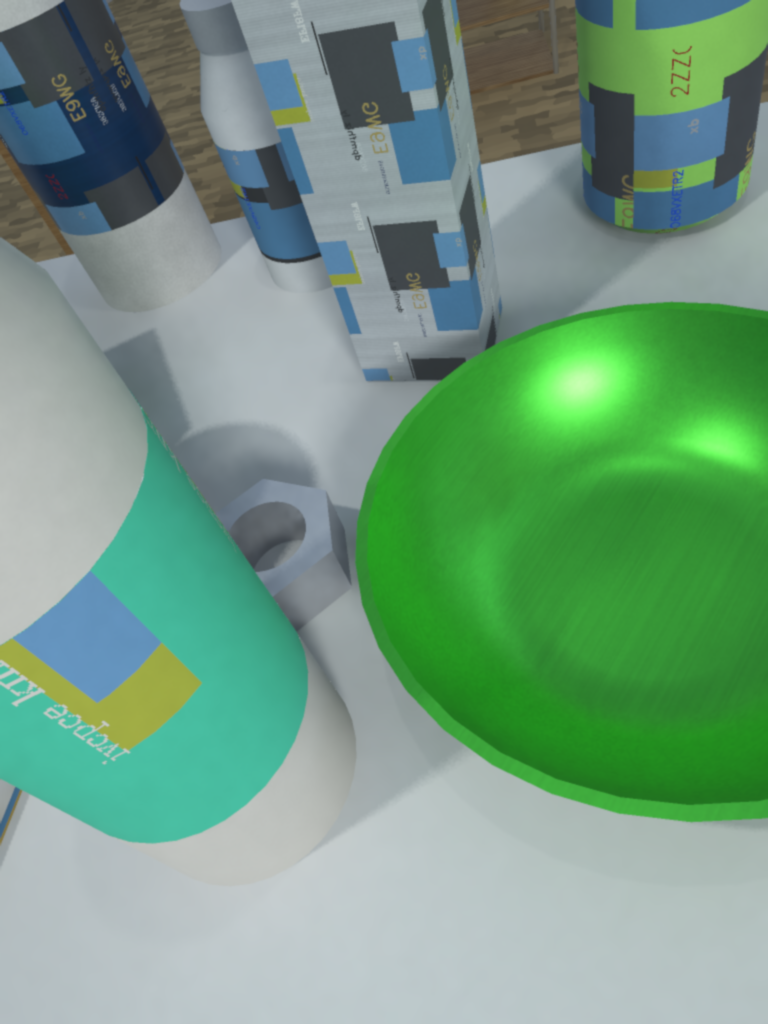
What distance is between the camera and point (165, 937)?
0.184 m

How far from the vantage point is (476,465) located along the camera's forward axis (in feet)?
0.740

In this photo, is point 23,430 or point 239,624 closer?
point 23,430

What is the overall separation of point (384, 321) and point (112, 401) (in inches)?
6.42

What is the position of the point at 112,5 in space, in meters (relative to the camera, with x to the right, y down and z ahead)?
(-1.046, -1.952, 2.991)

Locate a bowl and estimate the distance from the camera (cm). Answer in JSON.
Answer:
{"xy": [589, 558], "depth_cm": 21.3}

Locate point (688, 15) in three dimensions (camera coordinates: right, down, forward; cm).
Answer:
(9.0, -14.7, 22.9)

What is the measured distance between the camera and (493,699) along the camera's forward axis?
0.598 ft

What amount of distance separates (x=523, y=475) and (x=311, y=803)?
0.109 metres

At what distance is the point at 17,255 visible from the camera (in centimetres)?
9.9

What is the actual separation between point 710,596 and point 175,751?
0.137m

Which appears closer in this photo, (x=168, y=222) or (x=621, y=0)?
(x=621, y=0)

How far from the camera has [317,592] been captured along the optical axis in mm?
222

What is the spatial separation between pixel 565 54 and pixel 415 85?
2026 millimetres

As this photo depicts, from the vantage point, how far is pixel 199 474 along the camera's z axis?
0.276 meters

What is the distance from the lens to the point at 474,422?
225mm

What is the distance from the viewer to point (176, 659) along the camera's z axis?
0.122 meters

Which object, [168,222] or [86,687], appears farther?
[168,222]
